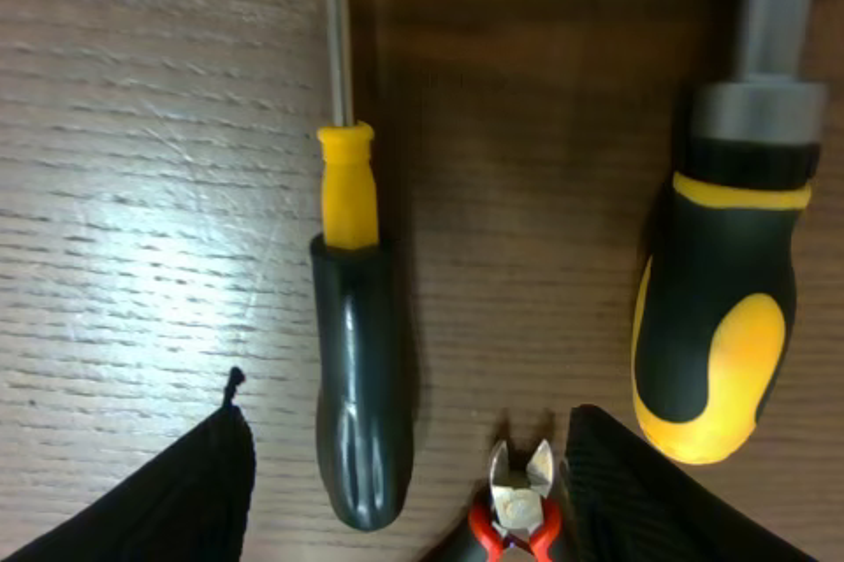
Prompt: Would a person carrying the fat black-and-yellow screwdriver at (721, 317) over to the yellow collar at (350, 197) have to move it toward the right or the left side of the photo?
Options: right | left
Response: left

Prompt: Measured from the fat black-and-yellow screwdriver at (721, 317), is the yellow collar at (350, 197) up or down in the camera frame?
Options: down | up
Response: up

